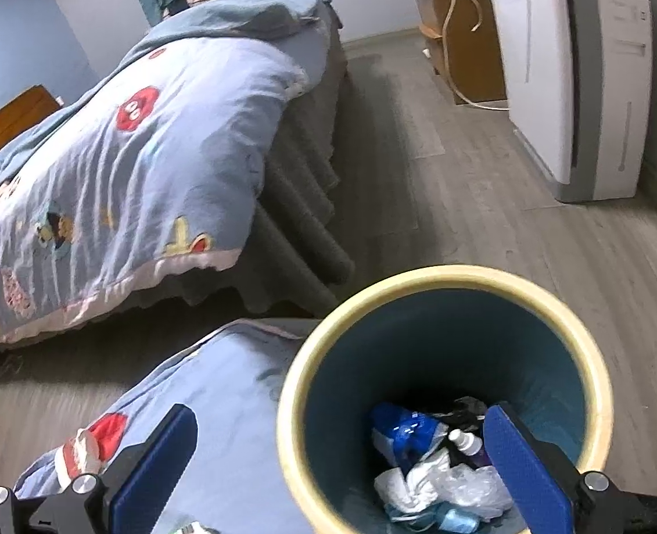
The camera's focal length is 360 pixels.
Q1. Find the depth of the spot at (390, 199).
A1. 87.4 centimeters

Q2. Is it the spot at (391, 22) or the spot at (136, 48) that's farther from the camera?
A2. the spot at (391, 22)

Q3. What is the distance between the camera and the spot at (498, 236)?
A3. 67.7 centimeters

